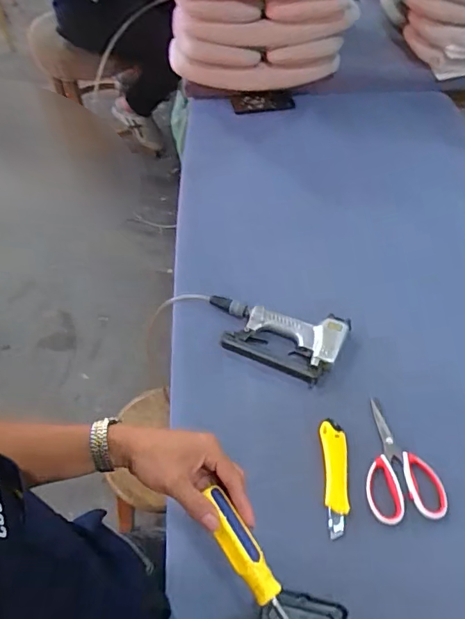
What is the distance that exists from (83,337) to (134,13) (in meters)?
1.21

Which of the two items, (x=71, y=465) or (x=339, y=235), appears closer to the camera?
(x=71, y=465)

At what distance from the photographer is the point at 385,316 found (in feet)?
4.20

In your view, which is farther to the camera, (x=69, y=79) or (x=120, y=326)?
(x=69, y=79)

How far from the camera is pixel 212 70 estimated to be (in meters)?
1.28

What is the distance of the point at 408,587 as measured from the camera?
0.62m

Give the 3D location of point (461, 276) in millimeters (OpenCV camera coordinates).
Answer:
(562, -81, 1164)

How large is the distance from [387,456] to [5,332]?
147.8 centimetres

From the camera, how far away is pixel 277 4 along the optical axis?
1.16m

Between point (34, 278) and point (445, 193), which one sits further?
point (34, 278)

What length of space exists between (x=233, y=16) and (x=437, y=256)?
0.79 metres

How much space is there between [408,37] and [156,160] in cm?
140.2

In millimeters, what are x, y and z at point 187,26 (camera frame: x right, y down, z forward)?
(-117, -736, 1234)

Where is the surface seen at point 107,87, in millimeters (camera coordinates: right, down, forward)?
(-622, -1109, 2371)

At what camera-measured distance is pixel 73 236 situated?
86.69 inches

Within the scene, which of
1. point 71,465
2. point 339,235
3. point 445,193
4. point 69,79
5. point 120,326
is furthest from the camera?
point 69,79

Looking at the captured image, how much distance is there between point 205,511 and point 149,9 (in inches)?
69.89

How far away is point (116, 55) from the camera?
81.06 inches

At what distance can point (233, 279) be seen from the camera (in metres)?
1.45

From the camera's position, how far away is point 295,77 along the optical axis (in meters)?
1.28

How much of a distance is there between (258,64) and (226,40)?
4.03 inches

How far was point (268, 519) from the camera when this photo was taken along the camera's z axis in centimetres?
67.6

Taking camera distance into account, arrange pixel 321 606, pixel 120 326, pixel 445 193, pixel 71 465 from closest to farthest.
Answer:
pixel 71 465 < pixel 321 606 < pixel 445 193 < pixel 120 326
